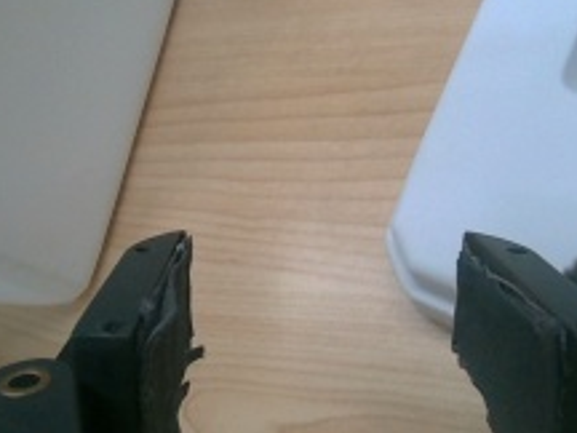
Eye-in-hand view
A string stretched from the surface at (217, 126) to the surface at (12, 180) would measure 90 mm.
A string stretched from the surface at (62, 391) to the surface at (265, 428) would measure 140 mm.
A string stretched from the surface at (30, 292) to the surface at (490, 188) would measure 189 mm.
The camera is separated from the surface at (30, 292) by 243 mm.
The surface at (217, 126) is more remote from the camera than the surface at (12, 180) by 42 mm.
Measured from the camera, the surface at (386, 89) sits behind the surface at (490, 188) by 68 mm.
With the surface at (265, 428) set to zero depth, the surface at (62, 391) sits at -128 mm.
